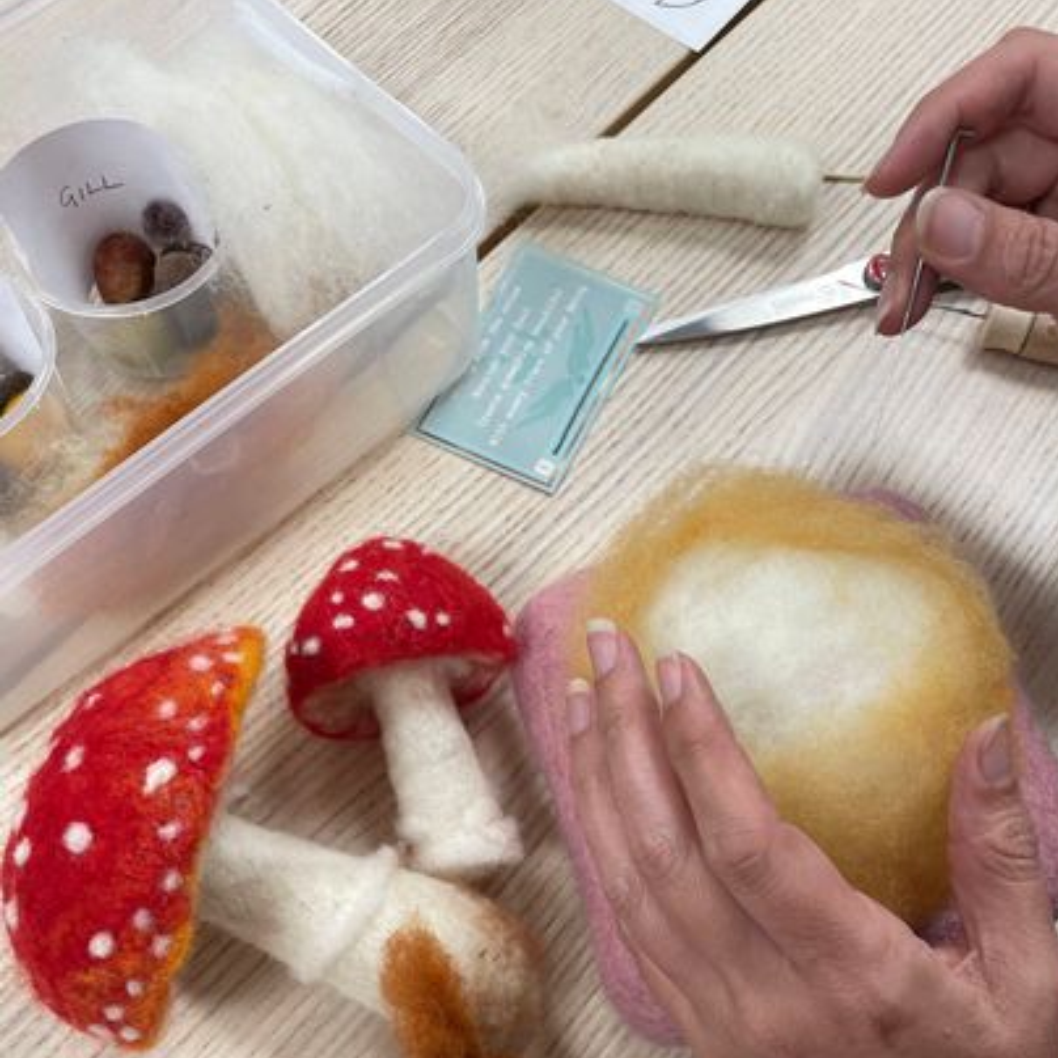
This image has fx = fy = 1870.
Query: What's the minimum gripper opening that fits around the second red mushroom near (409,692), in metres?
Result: 0.064 metres
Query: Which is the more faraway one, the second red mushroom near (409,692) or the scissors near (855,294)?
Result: the scissors
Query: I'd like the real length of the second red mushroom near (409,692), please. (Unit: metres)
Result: 0.102 metres
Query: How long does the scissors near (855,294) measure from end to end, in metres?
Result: 0.138 metres
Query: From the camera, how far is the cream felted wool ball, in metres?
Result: 0.515 metres
